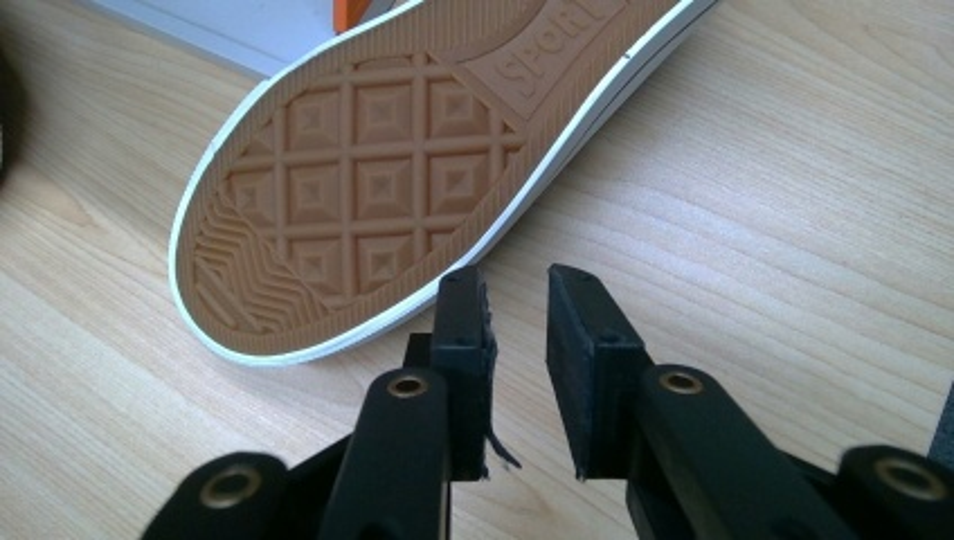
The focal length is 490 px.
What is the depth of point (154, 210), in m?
0.221
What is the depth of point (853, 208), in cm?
18.6
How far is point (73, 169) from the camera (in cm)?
23.2
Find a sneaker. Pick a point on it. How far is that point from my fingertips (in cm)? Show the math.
Where the fingertips would meet: at (514, 298), depth ≈ 11.2 cm
Sneaker: at (379, 163), depth ≈ 15.5 cm
Ahead = object depth - fingertip depth = 15.5 - 11.2 = 4.3 cm
Right of the fingertips ≈ -4.0 cm
Down from the fingertips ≈ -4.0 cm
Distance = sqrt(ahead^2 + right^2 + down^2) = sqrt(4.3^2 + (-4.0)^2 + (-4.0)^2) = 7.1 cm
